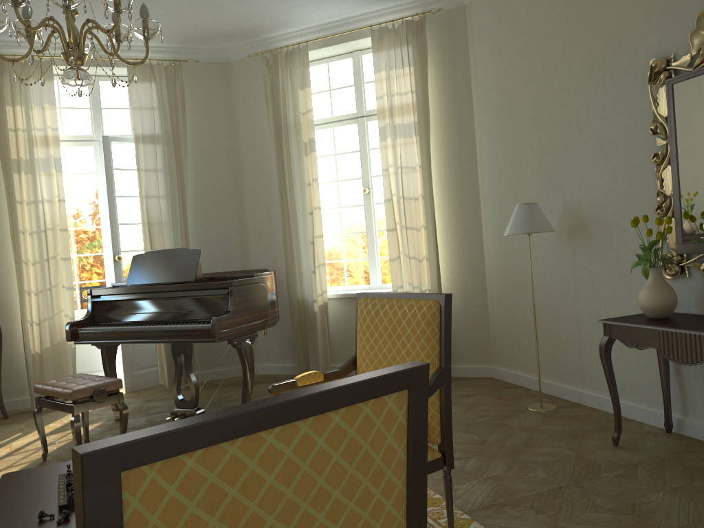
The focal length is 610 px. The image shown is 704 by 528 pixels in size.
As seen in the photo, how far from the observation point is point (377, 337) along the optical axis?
301 centimetres

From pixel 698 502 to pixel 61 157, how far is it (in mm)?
6345

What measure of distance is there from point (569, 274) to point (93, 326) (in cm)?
382

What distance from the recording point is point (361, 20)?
602 cm

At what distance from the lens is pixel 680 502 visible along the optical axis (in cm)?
288

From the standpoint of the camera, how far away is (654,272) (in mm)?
3547

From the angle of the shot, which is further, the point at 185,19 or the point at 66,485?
the point at 185,19

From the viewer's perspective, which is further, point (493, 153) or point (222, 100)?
point (222, 100)

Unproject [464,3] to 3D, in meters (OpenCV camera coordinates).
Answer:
(1.04, -2.42, 5.65)

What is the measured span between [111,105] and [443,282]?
406 cm

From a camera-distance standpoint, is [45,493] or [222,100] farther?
[222,100]

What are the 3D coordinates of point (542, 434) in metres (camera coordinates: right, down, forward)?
(1.25, 1.12, 4.01)

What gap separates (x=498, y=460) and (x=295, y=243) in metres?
3.41

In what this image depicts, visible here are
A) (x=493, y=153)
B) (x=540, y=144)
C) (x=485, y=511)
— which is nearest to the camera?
(x=485, y=511)

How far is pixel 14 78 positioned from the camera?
2.57 metres

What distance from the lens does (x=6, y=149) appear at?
5.88 metres

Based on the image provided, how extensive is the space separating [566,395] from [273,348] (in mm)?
3214

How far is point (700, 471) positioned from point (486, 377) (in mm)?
2617

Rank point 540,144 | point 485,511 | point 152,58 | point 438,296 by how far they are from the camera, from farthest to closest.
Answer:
1. point 152,58
2. point 540,144
3. point 485,511
4. point 438,296

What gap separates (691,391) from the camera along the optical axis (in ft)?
12.3

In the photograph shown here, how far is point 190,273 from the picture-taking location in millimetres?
4814

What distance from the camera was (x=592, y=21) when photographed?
167 inches

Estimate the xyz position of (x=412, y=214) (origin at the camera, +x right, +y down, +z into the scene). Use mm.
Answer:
(572, -474, 5797)
